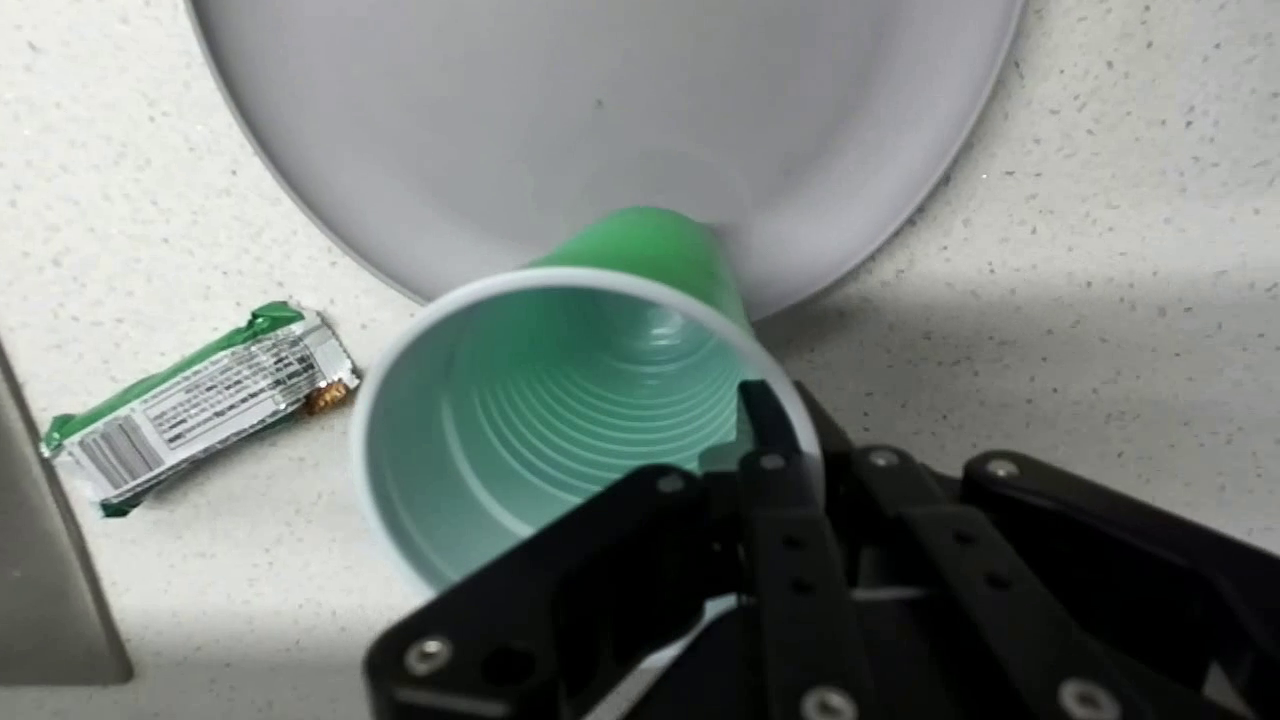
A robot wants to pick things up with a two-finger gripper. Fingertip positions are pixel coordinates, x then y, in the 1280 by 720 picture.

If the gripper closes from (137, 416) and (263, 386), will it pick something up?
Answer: No

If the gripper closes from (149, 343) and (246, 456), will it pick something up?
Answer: Yes

